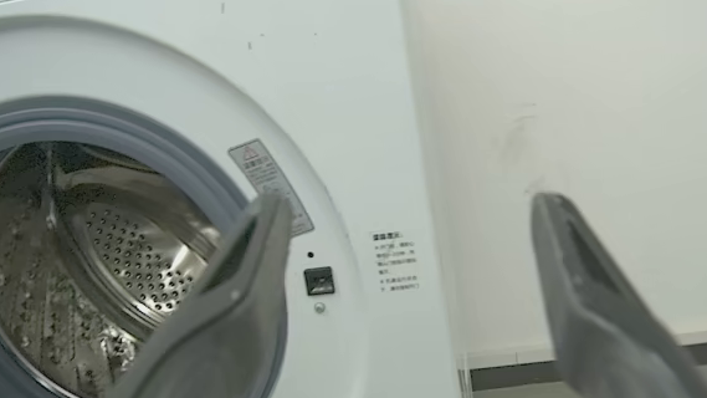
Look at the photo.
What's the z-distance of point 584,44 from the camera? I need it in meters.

about 0.940 m

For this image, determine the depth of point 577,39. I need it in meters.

about 0.939 m

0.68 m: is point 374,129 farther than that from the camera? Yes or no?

no

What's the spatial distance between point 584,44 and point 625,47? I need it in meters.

about 0.065 m

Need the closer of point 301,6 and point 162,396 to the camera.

point 162,396

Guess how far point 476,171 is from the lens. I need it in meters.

about 1.023 m

